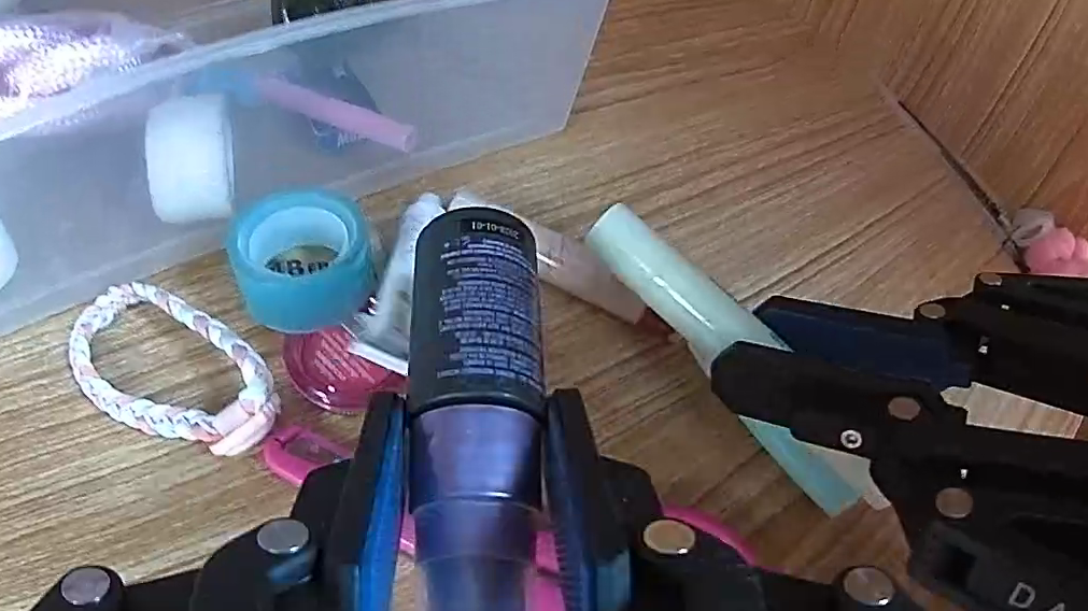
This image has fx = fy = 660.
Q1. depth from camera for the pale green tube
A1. approximately 6.0 inches

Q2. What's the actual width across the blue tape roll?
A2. approximately 1.4 inches

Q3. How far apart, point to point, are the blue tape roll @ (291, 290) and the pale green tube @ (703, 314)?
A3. approximately 4.0 inches

